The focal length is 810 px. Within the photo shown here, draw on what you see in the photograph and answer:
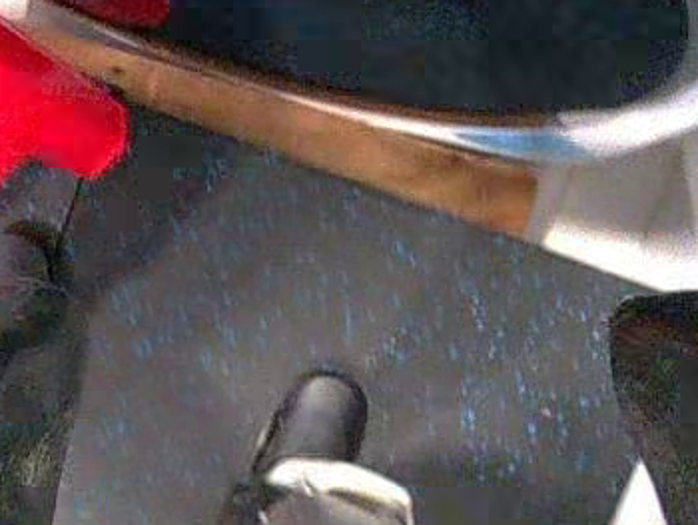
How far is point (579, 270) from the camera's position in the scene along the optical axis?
2.075 ft

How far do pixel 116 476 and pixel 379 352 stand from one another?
0.757 ft

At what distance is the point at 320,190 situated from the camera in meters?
0.630

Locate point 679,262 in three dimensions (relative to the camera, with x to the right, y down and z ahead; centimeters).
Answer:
(27.2, 0.1, 72.0)

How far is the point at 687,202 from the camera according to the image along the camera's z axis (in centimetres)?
74.3

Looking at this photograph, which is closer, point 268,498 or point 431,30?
point 268,498

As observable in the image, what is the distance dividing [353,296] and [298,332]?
0.051 meters

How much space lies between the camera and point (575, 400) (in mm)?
628

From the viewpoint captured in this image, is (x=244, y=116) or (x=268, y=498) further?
(x=244, y=116)

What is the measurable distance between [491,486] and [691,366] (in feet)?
1.852

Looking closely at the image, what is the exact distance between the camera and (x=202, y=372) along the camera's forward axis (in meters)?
0.619

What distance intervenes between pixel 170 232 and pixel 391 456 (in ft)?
0.804

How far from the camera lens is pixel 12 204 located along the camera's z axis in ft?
2.045

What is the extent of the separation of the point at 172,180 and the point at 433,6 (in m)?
0.230

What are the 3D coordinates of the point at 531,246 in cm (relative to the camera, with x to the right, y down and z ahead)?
(13.4, -1.1, 63.3)

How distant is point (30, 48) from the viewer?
0.493 meters

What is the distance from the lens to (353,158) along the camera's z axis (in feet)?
2.273

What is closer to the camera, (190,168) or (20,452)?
(20,452)

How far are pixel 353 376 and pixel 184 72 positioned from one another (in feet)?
0.976

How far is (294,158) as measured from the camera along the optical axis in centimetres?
63.5

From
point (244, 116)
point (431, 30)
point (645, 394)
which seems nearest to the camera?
point (645, 394)

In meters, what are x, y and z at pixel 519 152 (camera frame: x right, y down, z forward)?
(0.131, -0.086, 0.669)

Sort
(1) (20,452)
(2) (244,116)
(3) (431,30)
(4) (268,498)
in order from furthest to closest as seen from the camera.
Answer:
(2) (244,116) → (3) (431,30) → (4) (268,498) → (1) (20,452)
